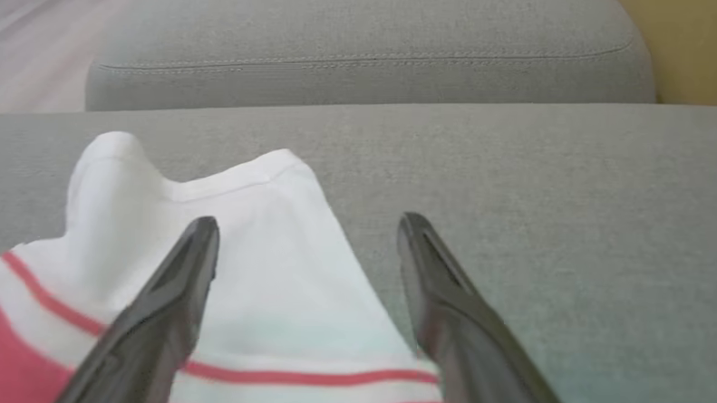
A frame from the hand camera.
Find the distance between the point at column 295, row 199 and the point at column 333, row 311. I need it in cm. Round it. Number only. 5
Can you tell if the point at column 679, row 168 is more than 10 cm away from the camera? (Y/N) Y.
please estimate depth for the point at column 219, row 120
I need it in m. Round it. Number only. 0.25
